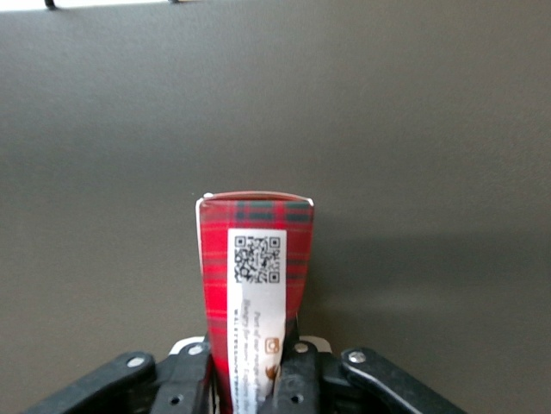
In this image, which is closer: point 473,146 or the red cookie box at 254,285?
red cookie box at 254,285
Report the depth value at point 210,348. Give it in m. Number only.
0.120
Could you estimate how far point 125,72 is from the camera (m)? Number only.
0.233
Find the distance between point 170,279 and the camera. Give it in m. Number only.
0.221
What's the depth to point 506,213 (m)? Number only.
0.221
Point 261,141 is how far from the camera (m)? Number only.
0.228
